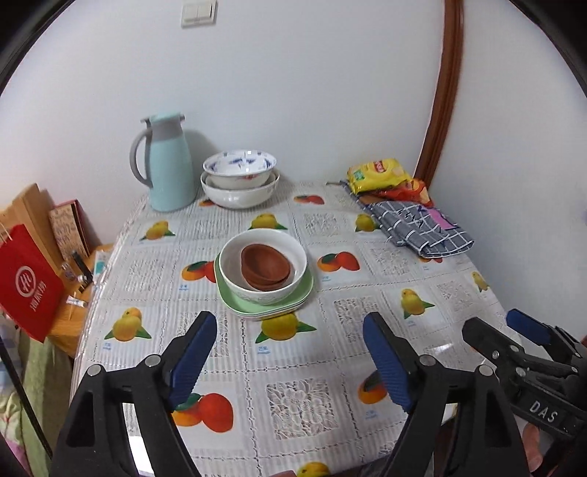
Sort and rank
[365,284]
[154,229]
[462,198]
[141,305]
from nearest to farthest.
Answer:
[141,305], [365,284], [154,229], [462,198]

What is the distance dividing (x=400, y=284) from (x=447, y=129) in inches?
25.64

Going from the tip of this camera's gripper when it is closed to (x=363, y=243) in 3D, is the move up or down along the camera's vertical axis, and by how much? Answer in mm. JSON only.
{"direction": "up", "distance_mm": 60}

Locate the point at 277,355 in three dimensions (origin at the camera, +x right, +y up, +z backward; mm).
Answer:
(-16, -134, -281)

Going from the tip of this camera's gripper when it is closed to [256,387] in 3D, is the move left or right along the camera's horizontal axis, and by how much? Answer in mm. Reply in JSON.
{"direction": "left", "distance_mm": 42}

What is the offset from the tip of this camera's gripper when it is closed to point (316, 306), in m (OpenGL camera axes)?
(0.041, -0.046, -0.216)

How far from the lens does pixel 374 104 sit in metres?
0.556

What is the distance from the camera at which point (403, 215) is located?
1.701 feet

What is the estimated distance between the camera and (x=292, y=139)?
59.7 centimetres

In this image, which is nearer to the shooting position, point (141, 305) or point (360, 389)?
point (360, 389)

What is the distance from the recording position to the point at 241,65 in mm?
419

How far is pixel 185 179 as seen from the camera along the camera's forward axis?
19.16 inches

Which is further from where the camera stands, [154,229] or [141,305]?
[154,229]

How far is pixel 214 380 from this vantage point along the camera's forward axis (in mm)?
244

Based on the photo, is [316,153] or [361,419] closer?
[361,419]

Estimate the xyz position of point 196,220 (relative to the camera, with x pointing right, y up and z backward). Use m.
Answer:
(-0.211, 0.079, -0.479)

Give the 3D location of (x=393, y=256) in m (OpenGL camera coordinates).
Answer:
(0.224, -0.003, -0.452)

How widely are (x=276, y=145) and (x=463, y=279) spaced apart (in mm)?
615

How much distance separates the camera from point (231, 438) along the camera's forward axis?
191 millimetres

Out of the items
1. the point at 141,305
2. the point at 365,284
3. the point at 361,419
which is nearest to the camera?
the point at 361,419

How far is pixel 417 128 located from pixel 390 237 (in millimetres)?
496

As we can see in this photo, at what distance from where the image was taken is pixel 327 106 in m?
0.544

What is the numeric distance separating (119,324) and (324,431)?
334mm

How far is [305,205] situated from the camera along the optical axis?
22.18 inches

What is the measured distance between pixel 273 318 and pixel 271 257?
0.092 m

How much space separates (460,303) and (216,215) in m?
0.575

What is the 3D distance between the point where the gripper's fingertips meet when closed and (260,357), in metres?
0.181
